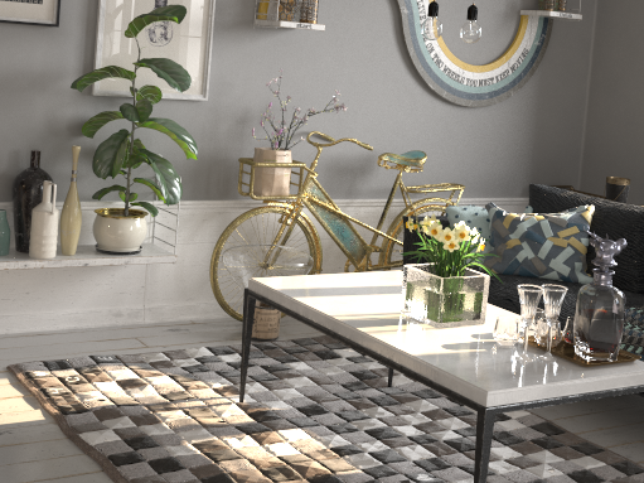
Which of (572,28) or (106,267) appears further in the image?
(572,28)

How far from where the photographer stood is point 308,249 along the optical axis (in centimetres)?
573

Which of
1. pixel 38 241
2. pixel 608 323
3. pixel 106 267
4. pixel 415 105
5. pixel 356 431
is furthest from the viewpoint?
pixel 415 105

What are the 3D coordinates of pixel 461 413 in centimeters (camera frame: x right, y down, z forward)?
(56, 67, 450)

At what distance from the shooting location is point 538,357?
11.6ft

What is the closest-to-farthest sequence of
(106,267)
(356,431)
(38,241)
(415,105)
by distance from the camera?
(356,431) < (38,241) < (106,267) < (415,105)

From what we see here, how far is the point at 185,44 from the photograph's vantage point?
5.35 metres

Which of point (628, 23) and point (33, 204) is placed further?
point (628, 23)

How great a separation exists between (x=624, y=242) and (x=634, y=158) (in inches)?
124

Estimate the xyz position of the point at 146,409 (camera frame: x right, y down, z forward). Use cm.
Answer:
(-64, 61, 428)

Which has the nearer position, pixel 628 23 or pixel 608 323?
pixel 608 323

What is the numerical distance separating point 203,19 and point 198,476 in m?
2.46

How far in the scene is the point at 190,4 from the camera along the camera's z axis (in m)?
5.32

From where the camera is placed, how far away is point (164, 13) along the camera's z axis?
4828mm

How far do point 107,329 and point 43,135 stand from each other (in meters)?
0.96

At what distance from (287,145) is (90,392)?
1722mm

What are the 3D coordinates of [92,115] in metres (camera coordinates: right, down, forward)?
(-1.06, -0.59, 5.21)

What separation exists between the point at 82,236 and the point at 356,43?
174 centimetres

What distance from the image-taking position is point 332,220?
227 inches

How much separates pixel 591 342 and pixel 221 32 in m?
2.72

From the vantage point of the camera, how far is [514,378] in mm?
3283

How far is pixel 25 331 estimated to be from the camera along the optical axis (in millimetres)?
5235

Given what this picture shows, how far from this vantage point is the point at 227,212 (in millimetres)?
5669
